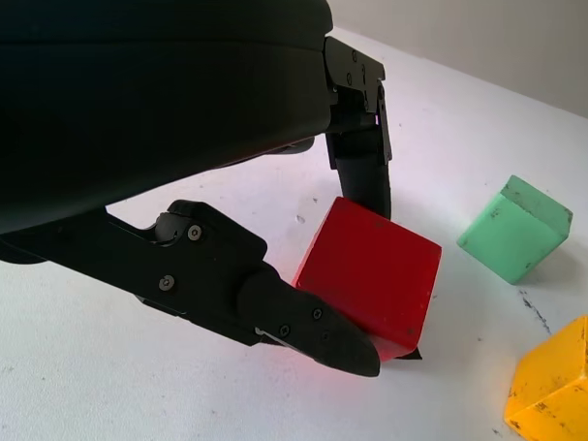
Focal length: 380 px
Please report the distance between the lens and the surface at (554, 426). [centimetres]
~14.3 cm
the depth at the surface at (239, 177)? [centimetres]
~22.3 cm
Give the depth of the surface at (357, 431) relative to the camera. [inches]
~5.3 in
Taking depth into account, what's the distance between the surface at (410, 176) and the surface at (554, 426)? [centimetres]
~18.3 cm
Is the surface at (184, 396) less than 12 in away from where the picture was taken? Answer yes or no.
yes
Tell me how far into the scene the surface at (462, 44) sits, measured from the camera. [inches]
~21.6 in
